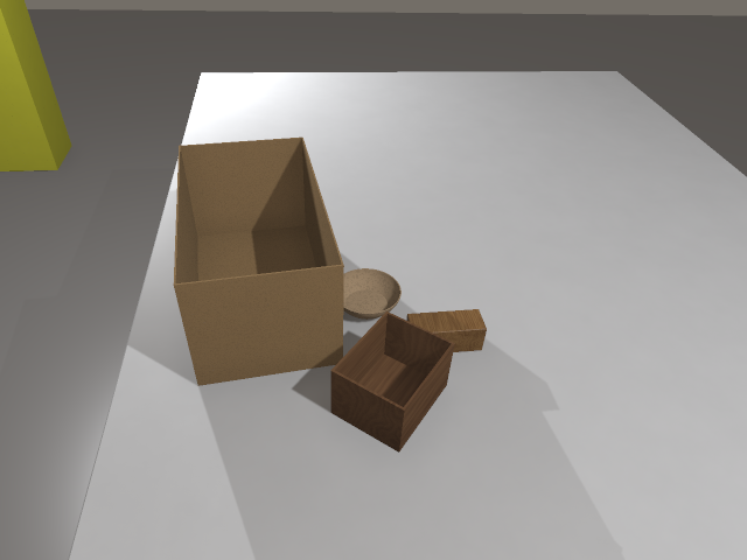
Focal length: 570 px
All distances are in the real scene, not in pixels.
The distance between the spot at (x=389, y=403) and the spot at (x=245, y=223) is 43.7 centimetres.
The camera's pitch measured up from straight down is 50°.
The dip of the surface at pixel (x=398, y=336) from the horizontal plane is 90°.
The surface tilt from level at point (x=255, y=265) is 0°.
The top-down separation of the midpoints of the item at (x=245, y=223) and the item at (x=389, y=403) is 24.9 centimetres.
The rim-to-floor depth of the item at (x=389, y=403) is 7.0 centimetres.
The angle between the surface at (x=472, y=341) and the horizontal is 90°.
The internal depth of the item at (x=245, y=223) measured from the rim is 15.3 centimetres.
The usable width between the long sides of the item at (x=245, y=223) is 16.7 centimetres.
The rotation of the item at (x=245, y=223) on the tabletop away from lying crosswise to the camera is 76°.
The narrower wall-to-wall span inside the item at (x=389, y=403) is 8.4 centimetres.
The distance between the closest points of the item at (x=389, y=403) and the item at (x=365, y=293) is 4.3 centimetres.
